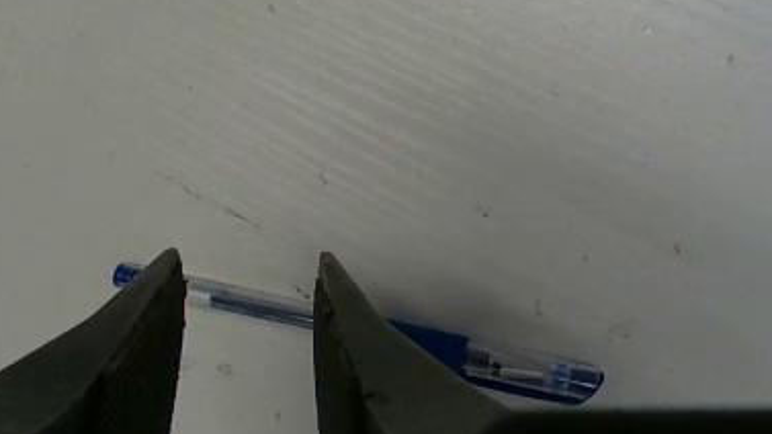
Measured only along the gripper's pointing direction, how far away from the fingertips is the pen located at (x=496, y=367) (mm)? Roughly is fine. 21
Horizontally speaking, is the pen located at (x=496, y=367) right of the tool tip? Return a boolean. true
